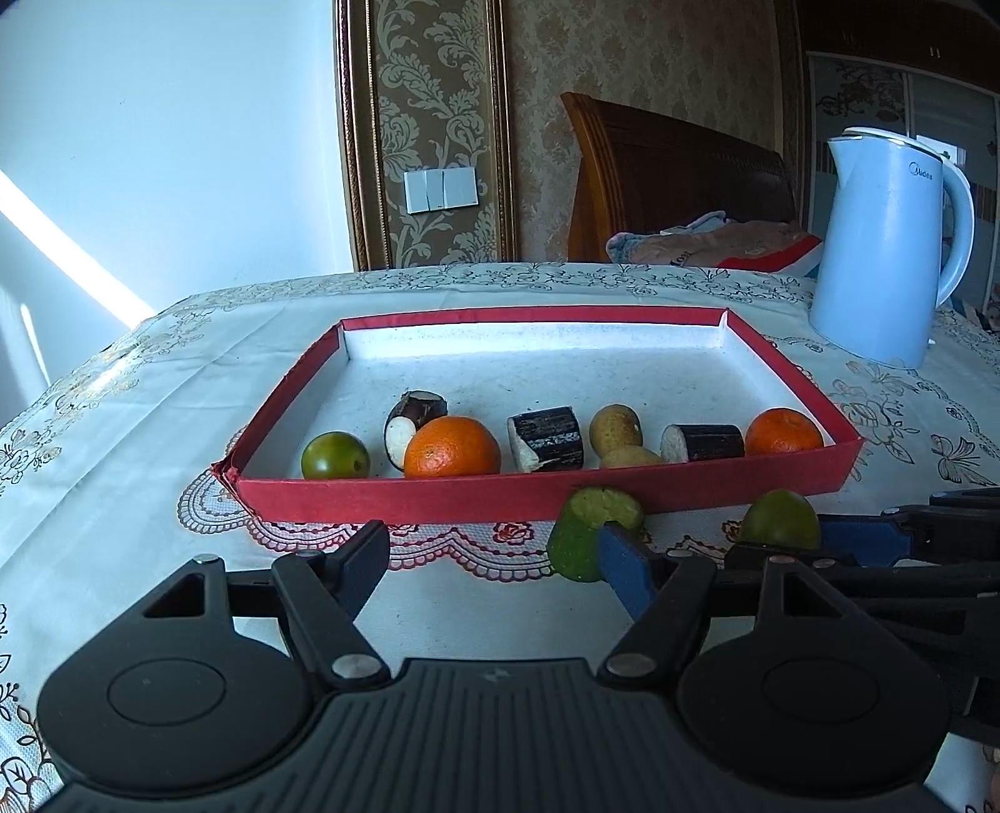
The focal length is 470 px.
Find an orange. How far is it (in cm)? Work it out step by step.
Pixel: (453, 444)
Opposite edges: (407, 447), (498, 444)
Size in the image = sqrt((498 - 407)**2 + (447 - 444)**2) = 91 px
True size ~ 4.0 cm
Depth = focal length * true size / size in the image = 470 * 4.0 / 91 = 20.7 cm
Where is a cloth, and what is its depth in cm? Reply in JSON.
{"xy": [105, 509], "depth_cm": 21.3}
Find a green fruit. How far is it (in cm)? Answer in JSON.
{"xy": [335, 455], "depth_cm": 21.3}
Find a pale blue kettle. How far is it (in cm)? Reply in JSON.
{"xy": [883, 281], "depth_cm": 32.1}
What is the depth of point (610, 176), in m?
1.10
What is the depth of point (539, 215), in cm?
116.7
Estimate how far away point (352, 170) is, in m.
0.77
